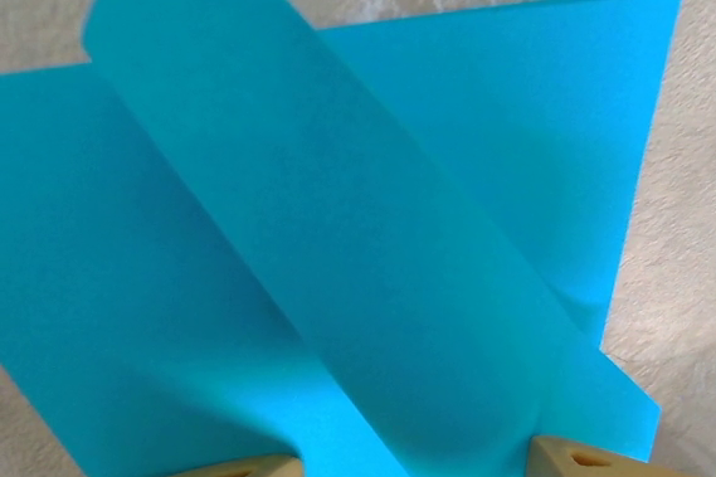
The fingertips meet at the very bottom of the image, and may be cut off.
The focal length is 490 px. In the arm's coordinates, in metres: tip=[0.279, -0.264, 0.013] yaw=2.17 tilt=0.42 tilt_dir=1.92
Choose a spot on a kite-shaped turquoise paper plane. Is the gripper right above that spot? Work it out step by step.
Kite-shaped turquoise paper plane: at (334, 246)
Spot straight below the gripper: (401, 460)
Error right in the image ≈ -0.009 m
Error up in the image ≈ 0.047 m
Image right, in the arm's axes = (cos(yaw), sin(yaw)) = (cos(2.17), sin(2.17)) = (-0.564, 0.826)
Image up, in the arm's axes = (-sin(yaw), cos(yaw)) = (-0.826, -0.564)
Move = error right · image right + error up · image up = -0.009 · (-0.564, 0.826) + 0.047 · (-0.826, -0.564) = (-0.034, -0.034) m
Goal = tip + move = (0.279, -0.264) + (-0.034, -0.034) = (0.245, -0.298) m
Length of the move = √((-0.034)² + (-0.034)²) = 0.048 m
Lined up (within 0.02 m)? 0.048 ≥ 0.02, so no
